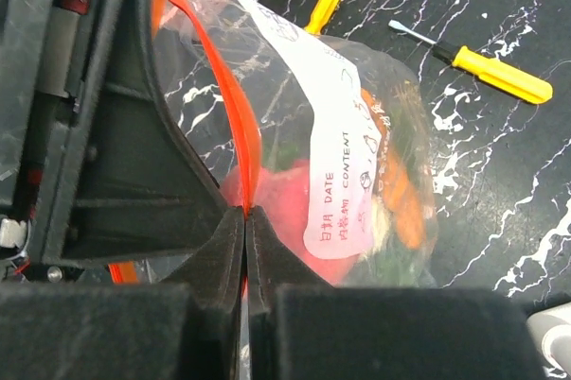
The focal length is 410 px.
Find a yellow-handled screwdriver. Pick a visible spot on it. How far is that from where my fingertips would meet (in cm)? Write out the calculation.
Where the fingertips would meet: at (245, 215), depth ≈ 14.9 cm
Yellow-handled screwdriver: at (493, 71), depth ≈ 34.9 cm
Forward = object depth − fingertip depth = 34.9 − 14.9 = 20.0 cm
Right of the fingertips ≈ 21.0 cm
Down from the fingertips ≈ -9.8 cm
Total distance = √(forward² + right² + down²) = √(20.0² + 21.0² + (-9.8)²) = 30.6 cm
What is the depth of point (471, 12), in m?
0.370
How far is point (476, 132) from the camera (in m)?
0.365
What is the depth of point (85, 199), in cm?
13.8
